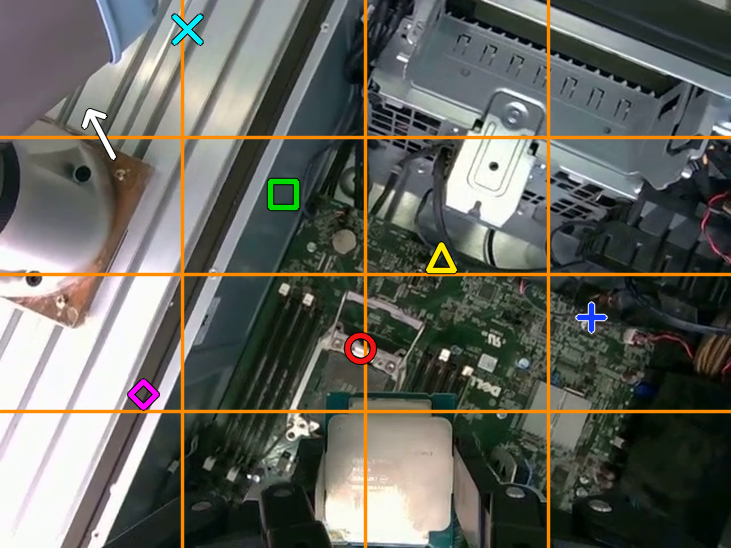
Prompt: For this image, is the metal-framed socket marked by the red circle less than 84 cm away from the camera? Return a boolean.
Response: True

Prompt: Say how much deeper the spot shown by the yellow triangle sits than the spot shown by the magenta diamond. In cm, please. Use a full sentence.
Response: The depth of the spot shown by the yellow triangle exceeds that of the spot shown by the magenta diamond by 15.0 cm.

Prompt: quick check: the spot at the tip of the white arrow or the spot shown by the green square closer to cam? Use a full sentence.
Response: Of the spot at the tip of the white arrow and the spot shown by the green square, the one in front from the camera's view is the spot shown by the green square.

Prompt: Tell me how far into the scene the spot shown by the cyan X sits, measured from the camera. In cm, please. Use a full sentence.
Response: In camera coordinates, the spot shown by the cyan X has a depth of 41.3 cm.

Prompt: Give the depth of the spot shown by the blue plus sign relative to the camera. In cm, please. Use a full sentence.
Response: The camera sees the spot shown by the blue plus sign at a depth of 36.7 cm.

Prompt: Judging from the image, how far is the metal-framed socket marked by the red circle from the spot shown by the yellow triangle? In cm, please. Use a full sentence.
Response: Going straight from the metal-framed socket marked by the red circle to the spot shown by the yellow triangle covers 9.9 cm.

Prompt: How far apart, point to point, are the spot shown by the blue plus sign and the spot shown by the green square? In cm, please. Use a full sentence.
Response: A straight line from the spot shown by the blue plus sign to the spot shown by the green square would be 26.2 cm long.

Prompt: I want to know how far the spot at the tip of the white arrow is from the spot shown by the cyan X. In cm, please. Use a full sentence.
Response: The real-world distance between the spot at the tip of the white arrow and the spot shown by the cyan X is approximately 11.7 cm.

